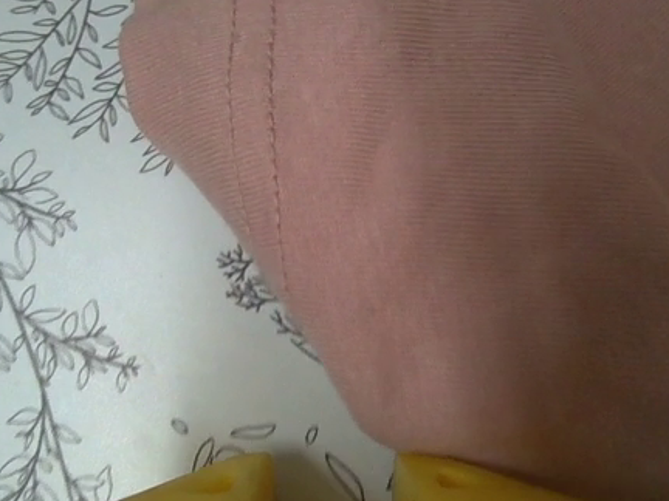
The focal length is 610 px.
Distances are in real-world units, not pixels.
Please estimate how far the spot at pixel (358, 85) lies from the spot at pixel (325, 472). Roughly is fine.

about 59 millimetres

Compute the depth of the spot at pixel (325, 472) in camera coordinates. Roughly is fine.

about 95 millimetres

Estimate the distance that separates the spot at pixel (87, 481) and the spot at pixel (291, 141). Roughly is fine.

about 62 millimetres

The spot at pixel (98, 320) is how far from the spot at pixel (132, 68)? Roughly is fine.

about 40 millimetres

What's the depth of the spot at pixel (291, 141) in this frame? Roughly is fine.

about 85 millimetres

